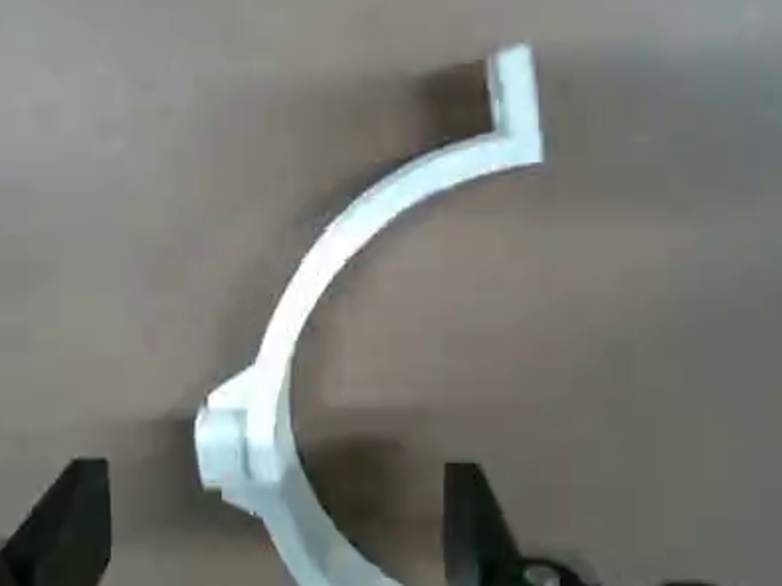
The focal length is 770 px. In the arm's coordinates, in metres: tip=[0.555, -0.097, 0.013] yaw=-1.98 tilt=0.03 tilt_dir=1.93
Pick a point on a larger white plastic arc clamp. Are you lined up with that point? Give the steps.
Larger white plastic arc clamp: pixel (244, 436)
Where the gripper would land: (279, 489)
Offset right in the image ≈ -0.007 m
Offset up in the image ≈ 0.010 m
Image right, in the arm's axes = (cos(yaw), sin(yaw)) = (cos(-1.98), sin(-1.98)) = (-0.398, -0.917)
Image up, in the arm's axes = (-sin(yaw), cos(yaw)) = (0.917, -0.398)
Move = offset right * image right + offset up * image up = -0.007 * (-0.398, -0.917) + 0.010 * (0.917, -0.398) = (0.012, 0.002) m
Goal = tip + move = (0.555, -0.097) + (0.012, 0.002) = (0.567, -0.095) m
Distance to move = sqrt(0.012^2 + 0.002^2) = 0.012 m
Lined up (within 0.02 m)? 0.012 < 0.02, so yes
